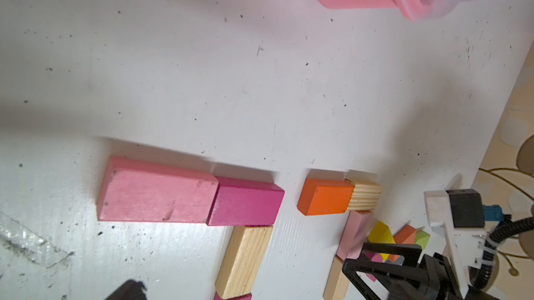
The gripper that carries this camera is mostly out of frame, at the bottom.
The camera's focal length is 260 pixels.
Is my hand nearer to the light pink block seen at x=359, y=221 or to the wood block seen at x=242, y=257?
The wood block
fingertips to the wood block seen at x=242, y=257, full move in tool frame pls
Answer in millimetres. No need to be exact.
Left 20 millimetres, down 71 millimetres, forward 79 millimetres
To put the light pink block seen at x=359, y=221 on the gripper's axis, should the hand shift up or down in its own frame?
Down
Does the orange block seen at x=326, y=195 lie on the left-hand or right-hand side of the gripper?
Right
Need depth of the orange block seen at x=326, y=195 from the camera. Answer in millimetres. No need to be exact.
238 millimetres
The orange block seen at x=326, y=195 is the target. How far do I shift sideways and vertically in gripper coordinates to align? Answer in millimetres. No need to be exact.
Right 54 millimetres, down 55 millimetres
